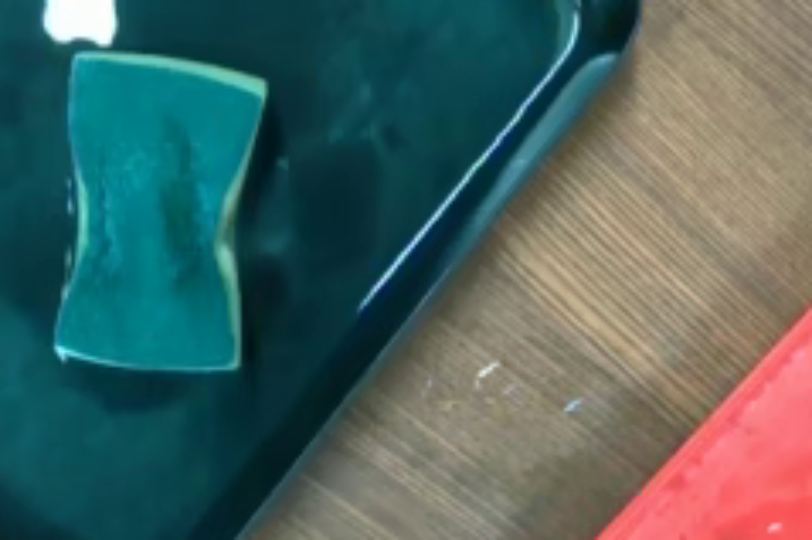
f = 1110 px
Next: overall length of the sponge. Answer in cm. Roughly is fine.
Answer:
roughly 9 cm
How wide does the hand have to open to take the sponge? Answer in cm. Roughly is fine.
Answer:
roughly 4 cm
